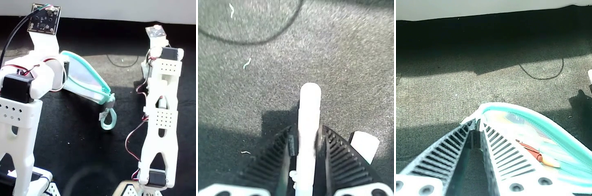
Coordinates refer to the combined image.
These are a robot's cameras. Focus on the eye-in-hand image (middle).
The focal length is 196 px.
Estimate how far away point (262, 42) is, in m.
0.150
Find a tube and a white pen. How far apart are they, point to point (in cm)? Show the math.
Tube: at (365, 144), depth ≈ 16.3 cm
White pen: at (309, 101), depth ≈ 12.8 cm
Gap in the image plane ≈ 5.8 cm
Depth gap = 16.3 - 12.8 = 3.5 cm
Straight-line distance = sqrt(gap in the image plane^2 + depth gap^2) = sqrt(5.8^2 + 3.5^2) = 6.8 cm
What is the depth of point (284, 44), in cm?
15.1
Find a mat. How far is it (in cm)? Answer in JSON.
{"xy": [380, 60], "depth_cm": 15.6}
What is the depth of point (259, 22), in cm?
14.7
